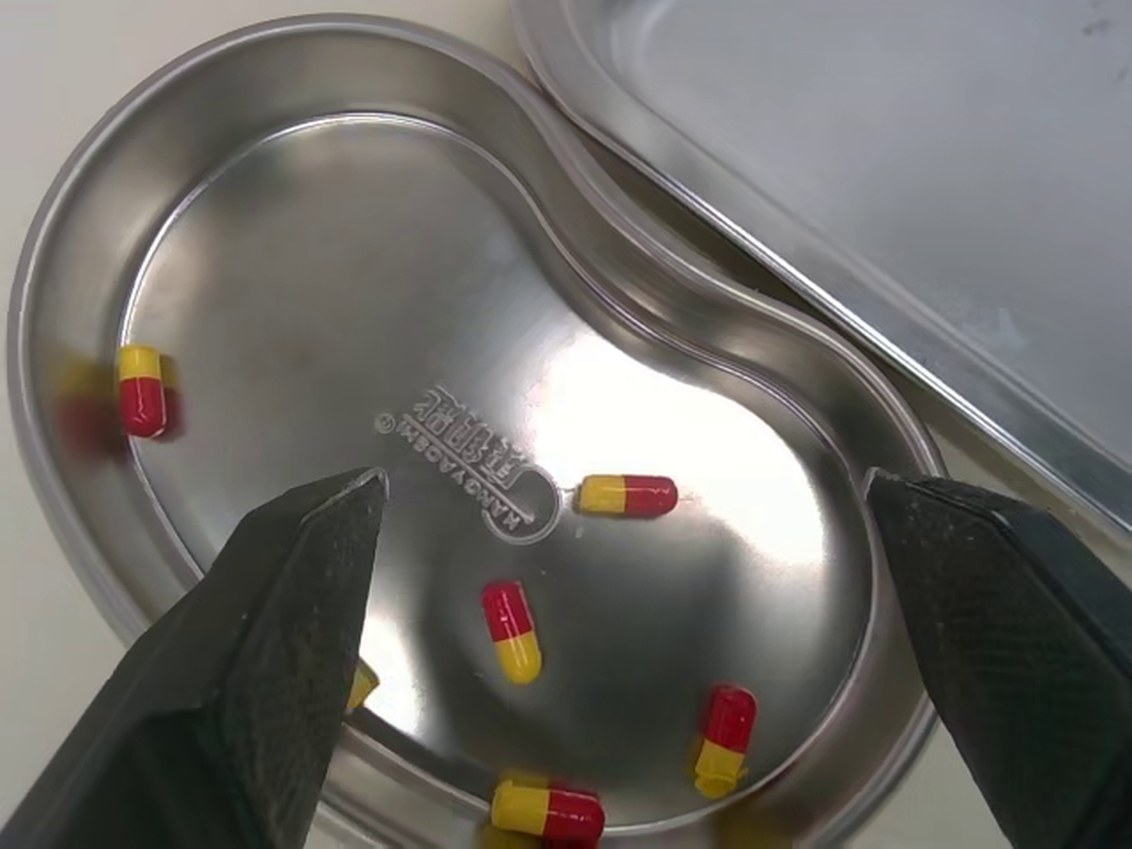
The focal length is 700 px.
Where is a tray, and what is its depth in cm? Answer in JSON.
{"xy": [379, 257], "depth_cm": 14.9}
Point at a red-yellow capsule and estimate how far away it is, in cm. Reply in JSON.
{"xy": [504, 602], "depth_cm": 12.9}
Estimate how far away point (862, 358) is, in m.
0.122
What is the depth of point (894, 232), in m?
0.157
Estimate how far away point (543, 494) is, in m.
0.140
